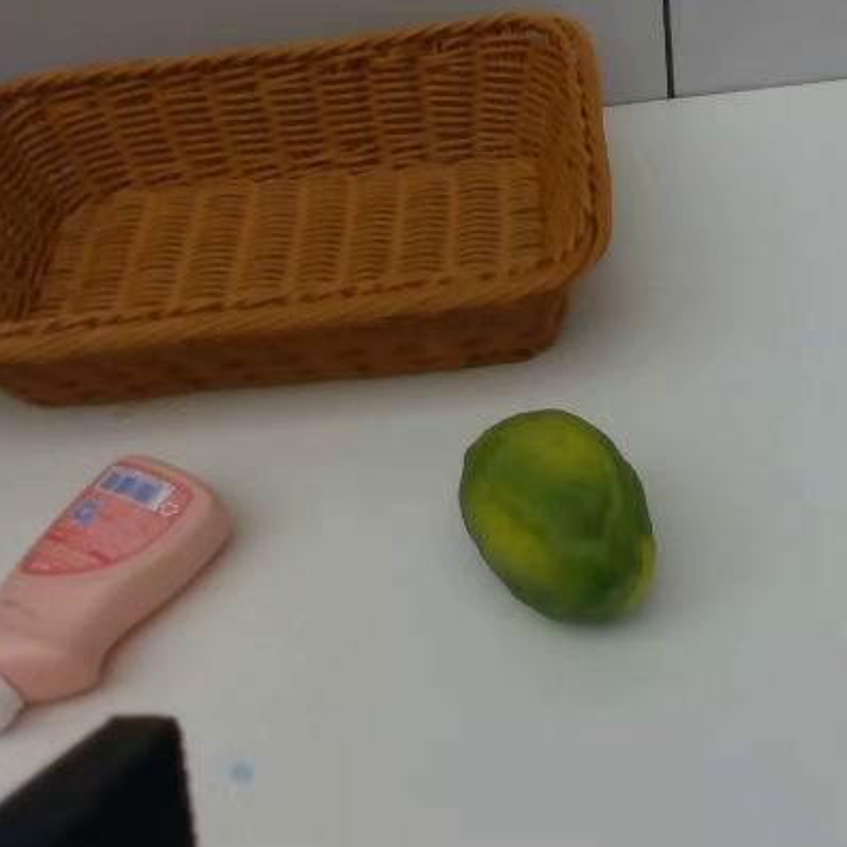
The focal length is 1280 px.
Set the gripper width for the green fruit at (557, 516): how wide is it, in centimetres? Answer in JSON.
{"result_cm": 8.1}
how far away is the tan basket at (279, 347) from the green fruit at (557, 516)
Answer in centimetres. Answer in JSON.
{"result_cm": 16.3}
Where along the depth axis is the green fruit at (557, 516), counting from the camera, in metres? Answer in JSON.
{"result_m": 0.423}
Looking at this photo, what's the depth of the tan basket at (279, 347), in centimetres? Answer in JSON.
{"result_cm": 52.1}
